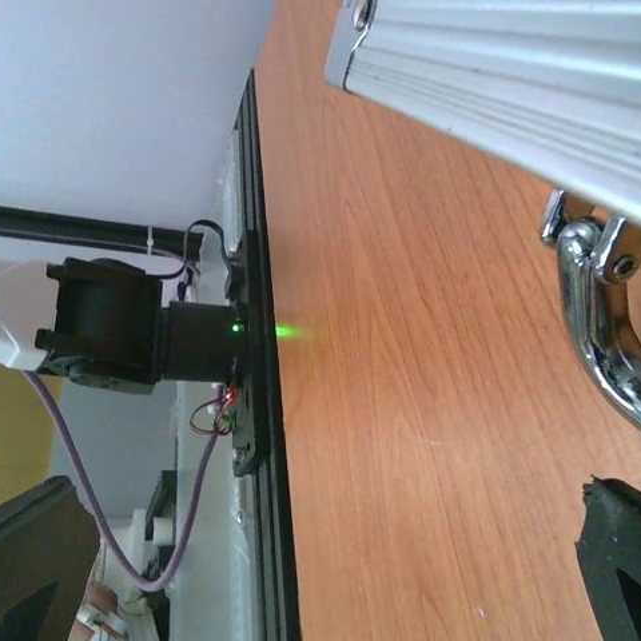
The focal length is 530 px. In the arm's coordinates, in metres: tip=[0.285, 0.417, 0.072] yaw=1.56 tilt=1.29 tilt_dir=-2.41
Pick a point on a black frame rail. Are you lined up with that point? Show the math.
Black frame rail: pixel (265, 441)
Going straight down, the gripper lands at: (583, 506)
Offset right in the picture ≈ -0.261 m
Offset up in the picture ≈ 0.039 m
Picture right, in the arm's axes = (cos(yaw), sin(yaw)) = (cos(1.56), sin(1.56)) = (0.011, 1.000)
Picture up, in the arm's axes = (-sin(yaw), cos(yaw)) = (-1.000, 0.011)
Move = offset right * picture right + offset up * picture up = -0.261 * (0.011, 1.000) + 0.039 * (-1.000, 0.011) = (-0.042, -0.261) m
Goal = tip + move = (0.285, 0.417) + (-0.042, -0.261) = (0.243, 0.156) m
Distance to move = sqrt((-0.042)^2 + (-0.261)^2) = 0.264 m
Lined up (within 0.02 m)? 0.264 >= 0.02, so no
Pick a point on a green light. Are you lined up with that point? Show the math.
Green light: pixel (235, 326)
Going straight down, the gripper lands at: (583, 506)
Offset right in the picture ≈ -0.285 m
Offset up in the picture ≈ 0.127 m
Picture right, in the arm's axes = (cos(yaw), sin(yaw)) = (cos(1.56), sin(1.56)) = (0.011, 1.000)
Picture up, in the arm's axes = (-sin(yaw), cos(yaw)) = (-1.000, 0.011)
Move = offset right * picture right + offset up * picture up = -0.285 * (0.011, 1.000) + 0.127 * (-1.000, 0.011) = (-0.130, -0.284) m
Goal = tip + move = (0.285, 0.417) + (-0.130, -0.284) = (0.155, 0.133) m
Distance to move = sqrt((-0.130)^2 + (-0.284)^2) = 0.312 m
Lined up (within 0.02 m)? 0.312 >= 0.02, so no
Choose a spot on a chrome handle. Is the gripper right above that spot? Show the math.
Chrome handle: pixel (609, 347)
Going straight down, the gripper lands at: (583, 506)
Offset right in the picture ≈ 0.026 m
Offset up in the picture ≈ 0.029 m
Picture right, in the arm's axes = (cos(yaw), sin(yaw)) = (cos(1.56), sin(1.56)) = (0.011, 1.000)
Picture up, in the arm's axes = (-sin(yaw), cos(yaw)) = (-1.000, 0.011)
Move = offset right * picture right + offset up * picture up = 0.026 * (0.011, 1.000) + 0.029 * (-1.000, 0.011) = (-0.029, 0.026) m
Goal = tip + move = (0.285, 0.417) + (-0.029, 0.026) = (0.256, 0.443) m
Distance to move = sqrt((-0.029)^2 + 0.026^2) = 0.039 m
Lined up (within 0.02 m)? 0.039 >= 0.02, so no
